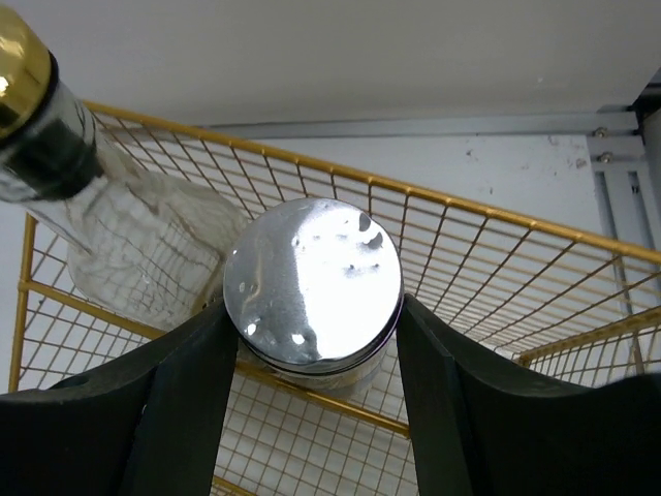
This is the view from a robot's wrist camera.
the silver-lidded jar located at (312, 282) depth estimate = 12.1 cm
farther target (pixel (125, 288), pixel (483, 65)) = Pixel (483, 65)
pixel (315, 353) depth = 11.4 cm
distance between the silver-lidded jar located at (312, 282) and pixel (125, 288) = 7.0 cm
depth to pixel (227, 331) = 11.7 cm
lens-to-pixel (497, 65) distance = 37.2 cm
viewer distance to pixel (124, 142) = 45.7 cm
